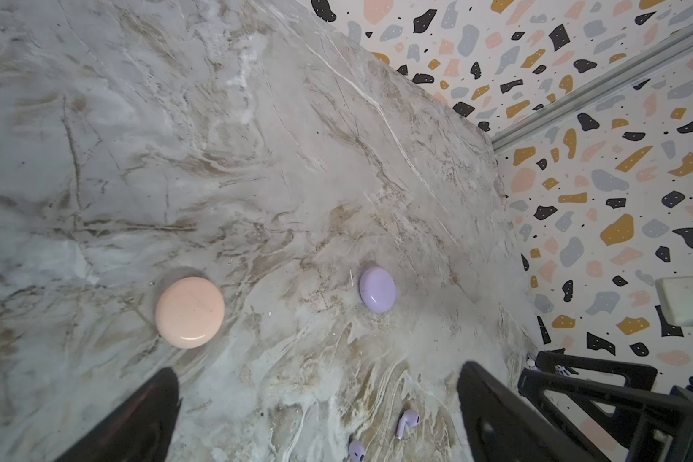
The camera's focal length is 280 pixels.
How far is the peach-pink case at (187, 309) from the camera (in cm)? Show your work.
Real span ≈ 5.0 cm
Edge pixels: (166, 288), (213, 336)
Apparent span = √((213 − 166)² + (336 − 288)²) = 67 px
Depth = focal length × real span ÷ apparent span = 280 × 5.0 ÷ 67 = 20.9 cm
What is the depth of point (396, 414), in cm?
31.6
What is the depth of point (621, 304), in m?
0.542
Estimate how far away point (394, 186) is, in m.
0.440
